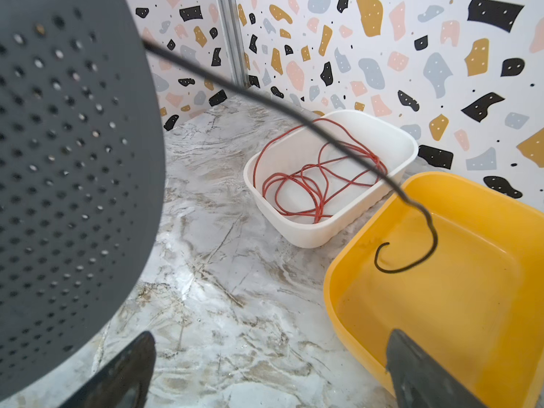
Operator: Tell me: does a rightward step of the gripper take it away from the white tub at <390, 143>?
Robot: No.
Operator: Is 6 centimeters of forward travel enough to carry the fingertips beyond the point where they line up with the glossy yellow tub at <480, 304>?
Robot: No.
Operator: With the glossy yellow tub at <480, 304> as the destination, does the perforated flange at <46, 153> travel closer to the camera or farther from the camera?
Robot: Farther.
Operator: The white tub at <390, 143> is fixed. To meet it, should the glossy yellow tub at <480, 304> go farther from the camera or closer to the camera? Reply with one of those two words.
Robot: Farther.
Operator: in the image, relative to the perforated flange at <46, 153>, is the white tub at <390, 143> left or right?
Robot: Right.
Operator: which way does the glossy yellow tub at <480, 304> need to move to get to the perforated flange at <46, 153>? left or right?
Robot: Left.
